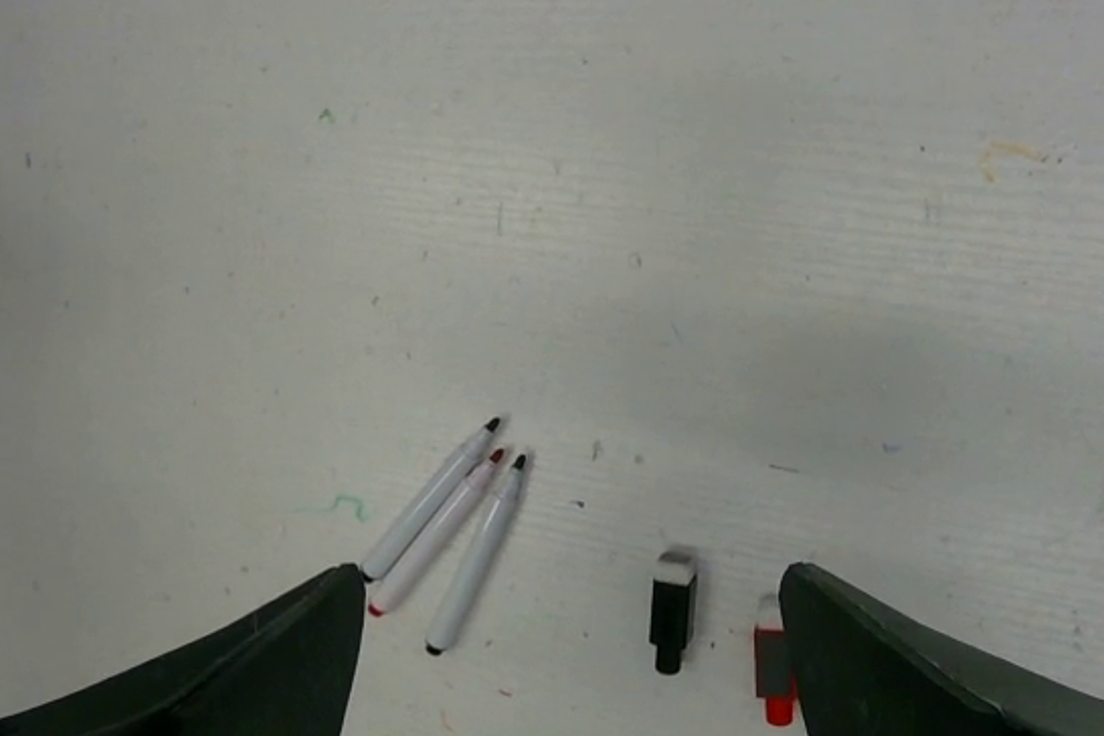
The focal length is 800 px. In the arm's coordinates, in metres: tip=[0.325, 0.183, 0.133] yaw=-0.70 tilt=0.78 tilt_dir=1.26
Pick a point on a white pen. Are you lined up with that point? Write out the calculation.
White pen: pixel (455, 603)
Where the gripper would land if lowered straight down: (707, 442)
Offset right in the image: about -0.093 m
Offset up in the image: about -0.065 m
Image right, in the arm's axes = (cos(yaw), sin(yaw)) = (cos(-0.70), sin(-0.70)) = (0.765, -0.644)
Image up, in the arm's axes = (-sin(yaw), cos(yaw)) = (0.644, 0.765)
Move = offset right * image right + offset up * image up = -0.093 * (0.765, -0.644) + (-0.065) * (0.644, 0.765) = (-0.113, 0.010) m
Target = tip + move = (0.325, 0.183) + (-0.113, 0.010) = (0.212, 0.193) m
Distance to move = sqrt((-0.113)^2 + 0.010^2) = 0.113 m
Lined up (within 0.02 m)? 0.113 >= 0.02, so no
